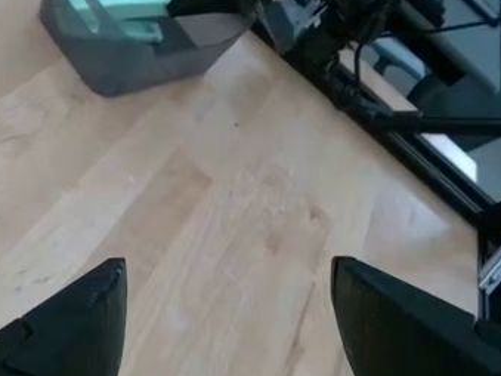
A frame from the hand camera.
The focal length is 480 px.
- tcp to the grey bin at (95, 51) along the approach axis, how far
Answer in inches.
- Looks like 13.3in.
